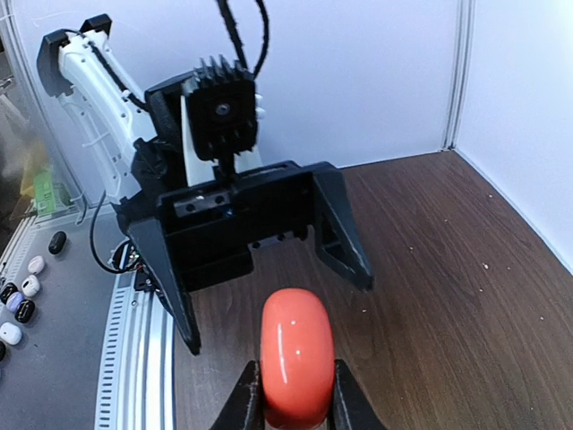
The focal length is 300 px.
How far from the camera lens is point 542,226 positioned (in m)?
0.486

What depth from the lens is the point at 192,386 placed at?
1.159 ft

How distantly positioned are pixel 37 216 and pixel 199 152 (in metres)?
0.892

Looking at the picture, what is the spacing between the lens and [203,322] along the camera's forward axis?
431 millimetres

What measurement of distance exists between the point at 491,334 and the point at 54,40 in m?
0.698

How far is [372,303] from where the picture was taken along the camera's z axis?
42.9 centimetres

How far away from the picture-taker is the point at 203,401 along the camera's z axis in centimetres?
33.6

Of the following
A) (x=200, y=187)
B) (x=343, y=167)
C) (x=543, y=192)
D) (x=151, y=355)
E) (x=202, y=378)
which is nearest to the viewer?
(x=200, y=187)

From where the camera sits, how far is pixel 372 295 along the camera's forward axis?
440 mm

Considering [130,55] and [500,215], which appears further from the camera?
[500,215]

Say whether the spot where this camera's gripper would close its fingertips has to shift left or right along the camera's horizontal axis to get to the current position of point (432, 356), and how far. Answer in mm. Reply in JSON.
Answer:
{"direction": "right", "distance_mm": 192}

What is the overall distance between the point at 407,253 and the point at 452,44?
0.545 meters

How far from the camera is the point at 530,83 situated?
44.2cm

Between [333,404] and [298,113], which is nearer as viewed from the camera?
[333,404]

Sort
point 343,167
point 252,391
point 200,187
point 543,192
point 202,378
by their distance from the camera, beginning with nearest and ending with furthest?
1. point 252,391
2. point 200,187
3. point 202,378
4. point 543,192
5. point 343,167

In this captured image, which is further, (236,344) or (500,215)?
(500,215)

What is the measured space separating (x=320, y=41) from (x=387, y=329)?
0.553 m

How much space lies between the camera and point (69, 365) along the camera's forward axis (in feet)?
1.198

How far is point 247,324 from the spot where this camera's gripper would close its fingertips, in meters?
0.356

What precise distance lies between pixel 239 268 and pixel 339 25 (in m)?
0.564

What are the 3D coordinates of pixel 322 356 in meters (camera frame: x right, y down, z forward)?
(0.009, 0.039, 0.077)

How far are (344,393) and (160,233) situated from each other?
12.9 cm

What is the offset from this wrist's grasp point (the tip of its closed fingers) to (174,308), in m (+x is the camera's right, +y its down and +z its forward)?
(-0.057, -0.009, 0.041)

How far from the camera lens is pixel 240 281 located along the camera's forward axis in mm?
485

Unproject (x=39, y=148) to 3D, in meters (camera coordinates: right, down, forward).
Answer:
(-0.650, -0.168, 0.587)

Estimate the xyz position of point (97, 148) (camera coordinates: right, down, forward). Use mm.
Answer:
(-280, -94, 372)

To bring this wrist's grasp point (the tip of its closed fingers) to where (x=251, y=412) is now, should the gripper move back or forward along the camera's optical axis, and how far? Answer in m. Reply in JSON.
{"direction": "back", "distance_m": 0.029}
